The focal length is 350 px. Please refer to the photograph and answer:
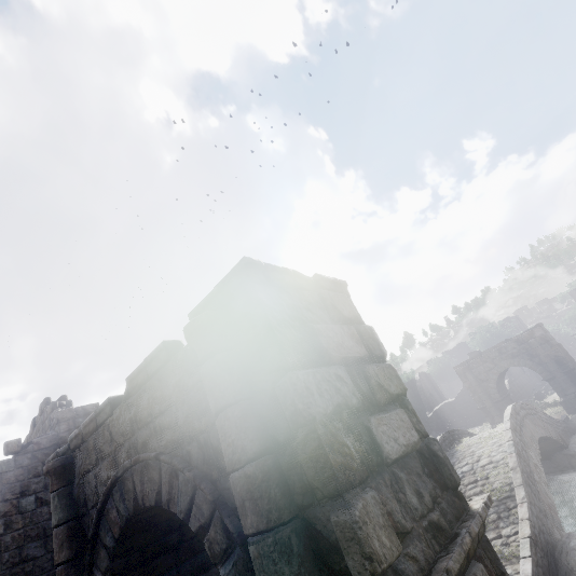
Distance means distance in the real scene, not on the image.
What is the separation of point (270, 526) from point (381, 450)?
1480 mm

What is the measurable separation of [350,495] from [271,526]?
2.74 ft

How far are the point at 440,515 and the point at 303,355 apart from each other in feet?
8.24

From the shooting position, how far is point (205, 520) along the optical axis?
4396 mm

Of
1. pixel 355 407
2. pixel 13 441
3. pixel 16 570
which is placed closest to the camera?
pixel 355 407

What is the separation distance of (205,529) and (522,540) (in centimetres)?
1029

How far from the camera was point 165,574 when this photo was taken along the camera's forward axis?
651cm

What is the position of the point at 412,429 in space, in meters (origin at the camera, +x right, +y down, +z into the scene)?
(1.69, 1.96, 4.75)

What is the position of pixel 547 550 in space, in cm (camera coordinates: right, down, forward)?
(742, 759, 1010)

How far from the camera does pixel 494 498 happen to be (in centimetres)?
1274

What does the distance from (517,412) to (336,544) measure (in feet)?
55.0

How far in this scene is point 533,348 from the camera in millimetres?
27511

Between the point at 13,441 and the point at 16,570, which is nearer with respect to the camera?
the point at 16,570

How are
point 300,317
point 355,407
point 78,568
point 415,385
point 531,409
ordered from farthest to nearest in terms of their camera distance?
point 415,385 > point 531,409 > point 78,568 > point 300,317 > point 355,407

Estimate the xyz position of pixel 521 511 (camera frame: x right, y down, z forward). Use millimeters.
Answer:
(7213, 6990, 10881)

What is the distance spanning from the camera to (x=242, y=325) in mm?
4355

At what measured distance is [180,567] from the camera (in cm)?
673

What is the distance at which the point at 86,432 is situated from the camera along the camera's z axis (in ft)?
22.5

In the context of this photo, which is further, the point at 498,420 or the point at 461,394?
the point at 461,394

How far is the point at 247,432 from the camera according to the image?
3838mm

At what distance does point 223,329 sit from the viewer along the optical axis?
447 cm

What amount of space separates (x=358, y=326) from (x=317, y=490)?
8.65ft

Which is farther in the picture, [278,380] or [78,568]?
[78,568]
